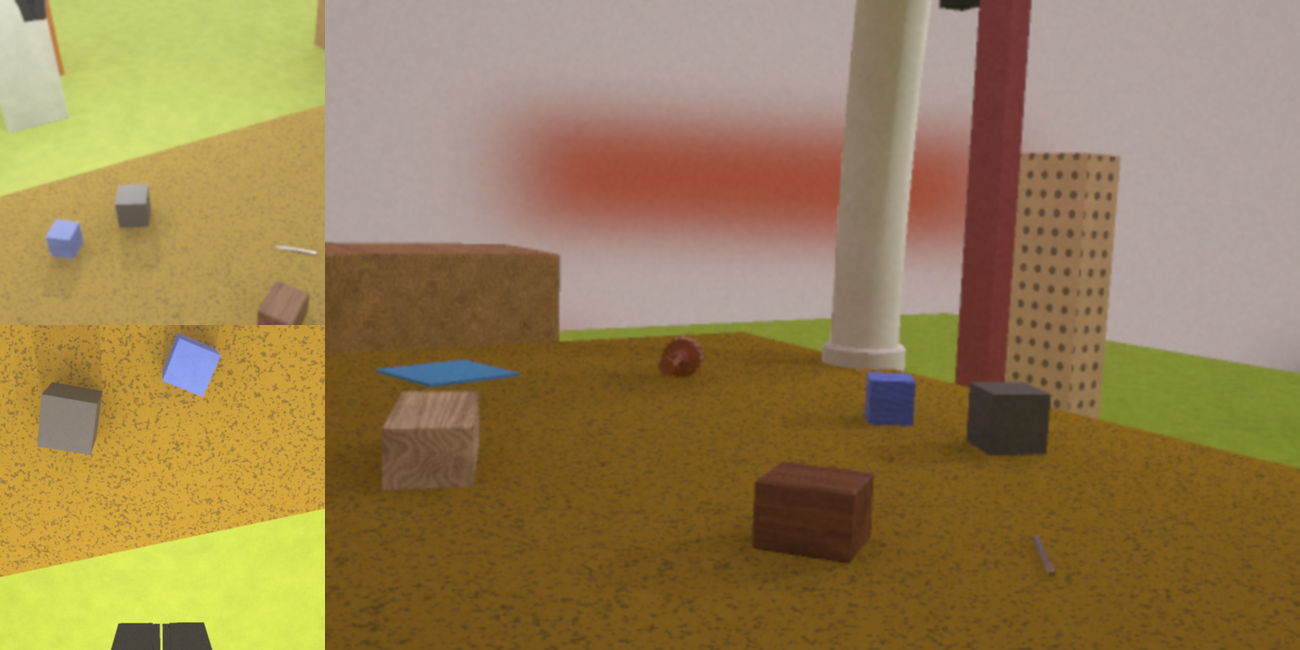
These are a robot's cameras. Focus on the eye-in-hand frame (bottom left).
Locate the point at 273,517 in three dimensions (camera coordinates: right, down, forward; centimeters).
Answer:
(11.1, 2.9, 49.1)

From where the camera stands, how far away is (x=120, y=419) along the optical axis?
1.470 ft

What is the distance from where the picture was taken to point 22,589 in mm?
1247

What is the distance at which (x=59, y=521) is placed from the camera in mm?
490

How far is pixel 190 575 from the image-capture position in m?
1.237

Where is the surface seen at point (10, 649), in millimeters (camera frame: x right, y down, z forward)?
(-405, 434, 1327)

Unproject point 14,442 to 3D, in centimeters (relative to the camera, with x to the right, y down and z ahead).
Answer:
(-13.6, -4.1, 45.5)

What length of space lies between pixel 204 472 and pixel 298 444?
91 mm

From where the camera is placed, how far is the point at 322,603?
1.279m

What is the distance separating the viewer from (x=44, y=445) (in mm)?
410

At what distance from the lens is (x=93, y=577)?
1.235 metres

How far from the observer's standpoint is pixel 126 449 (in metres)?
0.460

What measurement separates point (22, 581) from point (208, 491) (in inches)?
34.84

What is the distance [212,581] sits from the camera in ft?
4.089
